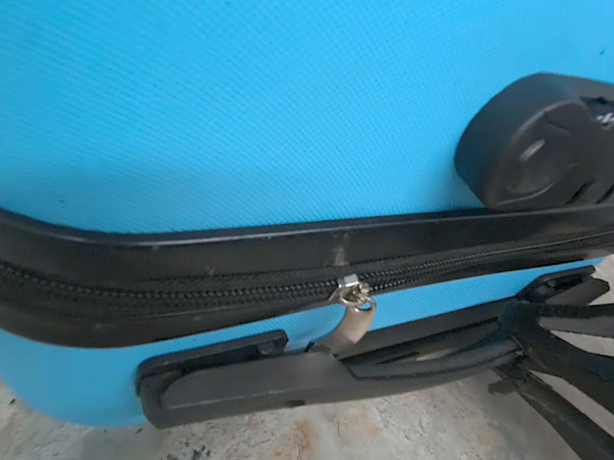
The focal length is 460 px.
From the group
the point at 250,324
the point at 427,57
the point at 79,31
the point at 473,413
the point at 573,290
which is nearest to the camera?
the point at 79,31

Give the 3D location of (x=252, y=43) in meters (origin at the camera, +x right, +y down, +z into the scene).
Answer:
(-0.008, -0.028, 0.073)

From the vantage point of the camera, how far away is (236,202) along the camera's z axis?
0.310 ft

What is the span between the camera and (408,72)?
8.8 centimetres

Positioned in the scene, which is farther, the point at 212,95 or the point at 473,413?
the point at 473,413

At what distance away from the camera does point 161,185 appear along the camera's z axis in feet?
0.28

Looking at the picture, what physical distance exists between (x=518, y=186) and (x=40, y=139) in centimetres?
9.8

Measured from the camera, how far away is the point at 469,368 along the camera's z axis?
173 millimetres

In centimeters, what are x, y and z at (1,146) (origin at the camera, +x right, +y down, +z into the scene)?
(-4.8, -1.3, 7.7)

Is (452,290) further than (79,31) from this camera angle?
Yes

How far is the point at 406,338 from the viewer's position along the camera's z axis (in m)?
0.17

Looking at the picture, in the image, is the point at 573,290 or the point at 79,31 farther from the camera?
the point at 573,290

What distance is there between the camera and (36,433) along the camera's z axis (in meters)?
0.18

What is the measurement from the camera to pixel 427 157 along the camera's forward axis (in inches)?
4.18

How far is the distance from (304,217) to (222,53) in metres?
0.04

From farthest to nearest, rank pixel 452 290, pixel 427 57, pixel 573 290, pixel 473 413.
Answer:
pixel 473 413
pixel 573 290
pixel 452 290
pixel 427 57

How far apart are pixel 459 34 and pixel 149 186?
2.56 inches

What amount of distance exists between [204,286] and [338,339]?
55mm

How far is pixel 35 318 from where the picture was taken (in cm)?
10.0

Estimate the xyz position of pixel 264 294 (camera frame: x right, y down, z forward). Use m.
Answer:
(-0.010, 0.015, 0.114)

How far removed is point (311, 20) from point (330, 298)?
7.0 cm

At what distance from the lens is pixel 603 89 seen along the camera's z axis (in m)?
0.11

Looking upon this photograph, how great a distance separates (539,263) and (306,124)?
5.06 inches
